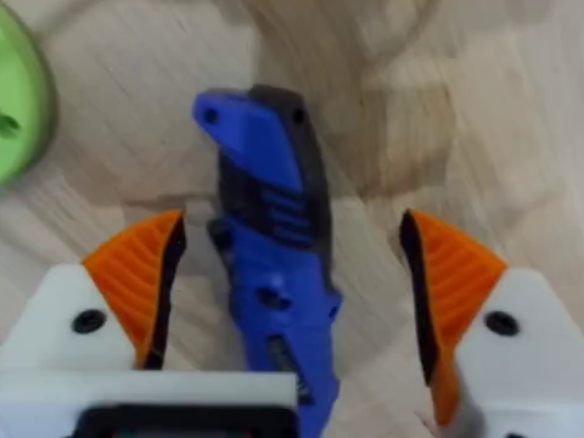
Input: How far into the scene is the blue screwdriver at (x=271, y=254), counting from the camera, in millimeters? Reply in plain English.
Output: The blue screwdriver at (x=271, y=254) is at a depth of 176 mm.
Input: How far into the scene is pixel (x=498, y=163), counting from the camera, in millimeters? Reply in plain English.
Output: Pixel (x=498, y=163) is at a depth of 221 mm.
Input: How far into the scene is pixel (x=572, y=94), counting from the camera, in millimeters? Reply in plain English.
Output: Pixel (x=572, y=94) is at a depth of 207 mm.
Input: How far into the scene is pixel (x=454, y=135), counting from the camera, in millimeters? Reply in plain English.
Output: Pixel (x=454, y=135) is at a depth of 211 mm.
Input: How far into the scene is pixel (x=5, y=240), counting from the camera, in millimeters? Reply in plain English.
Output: Pixel (x=5, y=240) is at a depth of 216 mm.
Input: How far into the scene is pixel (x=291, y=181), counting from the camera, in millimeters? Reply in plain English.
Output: Pixel (x=291, y=181) is at a depth of 161 mm.
